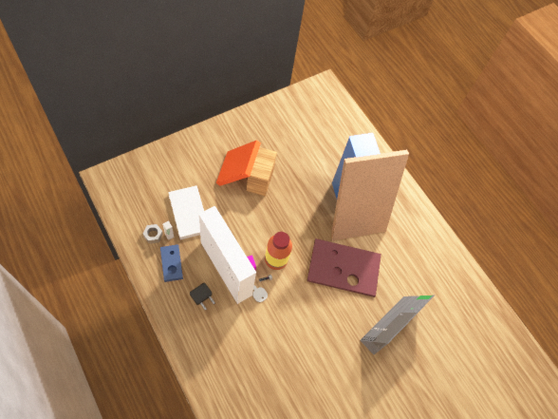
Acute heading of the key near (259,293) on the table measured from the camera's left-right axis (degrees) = 53°
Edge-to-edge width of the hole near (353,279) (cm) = 2.3 cm
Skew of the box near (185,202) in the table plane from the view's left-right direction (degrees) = 72°
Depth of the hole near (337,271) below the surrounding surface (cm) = 0.6 cm
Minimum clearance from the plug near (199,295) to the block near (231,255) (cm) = 3.1 cm
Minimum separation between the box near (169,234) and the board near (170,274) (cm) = 1.6 cm
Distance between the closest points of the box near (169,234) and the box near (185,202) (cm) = 1.0 cm
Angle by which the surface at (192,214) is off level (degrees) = 0°
